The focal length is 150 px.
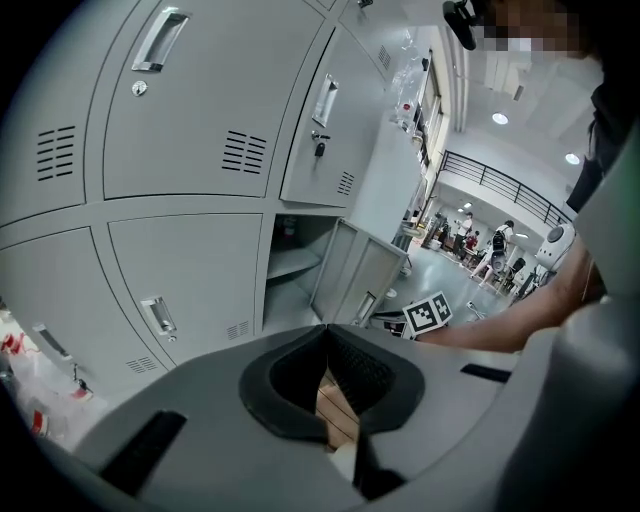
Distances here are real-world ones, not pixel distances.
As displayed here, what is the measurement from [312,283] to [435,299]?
50.3cm

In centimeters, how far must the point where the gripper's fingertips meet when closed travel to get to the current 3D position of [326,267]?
46.6

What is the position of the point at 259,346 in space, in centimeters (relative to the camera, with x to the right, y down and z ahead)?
(-3.4, 5.1, 7.1)

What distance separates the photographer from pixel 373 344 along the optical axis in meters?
0.07

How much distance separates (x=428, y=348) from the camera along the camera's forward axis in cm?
6.2

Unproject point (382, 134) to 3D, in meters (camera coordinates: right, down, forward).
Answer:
(0.199, -0.390, 0.405)

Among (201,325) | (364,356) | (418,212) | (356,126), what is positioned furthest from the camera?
(418,212)

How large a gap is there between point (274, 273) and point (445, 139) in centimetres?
612.3

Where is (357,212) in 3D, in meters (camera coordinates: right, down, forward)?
(0.127, -0.144, 0.529)

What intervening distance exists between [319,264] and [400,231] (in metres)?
0.75

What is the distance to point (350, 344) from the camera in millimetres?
78

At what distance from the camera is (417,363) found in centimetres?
5.3

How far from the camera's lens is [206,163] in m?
0.17

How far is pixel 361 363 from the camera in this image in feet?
0.23

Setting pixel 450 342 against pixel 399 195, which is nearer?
pixel 450 342

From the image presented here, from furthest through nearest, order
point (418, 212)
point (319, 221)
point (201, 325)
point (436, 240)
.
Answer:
point (436, 240), point (418, 212), point (319, 221), point (201, 325)

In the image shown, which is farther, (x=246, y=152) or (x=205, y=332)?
(x=205, y=332)

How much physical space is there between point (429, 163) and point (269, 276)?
17.662 ft

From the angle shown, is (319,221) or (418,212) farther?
(418,212)

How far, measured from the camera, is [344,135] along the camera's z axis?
1.037 feet

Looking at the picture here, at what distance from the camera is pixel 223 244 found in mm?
254

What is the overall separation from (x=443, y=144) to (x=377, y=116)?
5.57m

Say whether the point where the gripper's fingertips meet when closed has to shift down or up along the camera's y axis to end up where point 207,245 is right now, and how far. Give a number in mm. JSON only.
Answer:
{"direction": "up", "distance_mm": 65}

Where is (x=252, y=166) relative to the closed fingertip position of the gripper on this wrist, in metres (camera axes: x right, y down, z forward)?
(-0.128, -0.200, 0.115)

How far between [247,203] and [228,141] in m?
0.11

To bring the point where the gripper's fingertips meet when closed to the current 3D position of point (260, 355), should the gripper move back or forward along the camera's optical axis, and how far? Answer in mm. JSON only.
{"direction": "back", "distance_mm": 48}

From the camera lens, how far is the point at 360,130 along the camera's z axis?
0.35 m
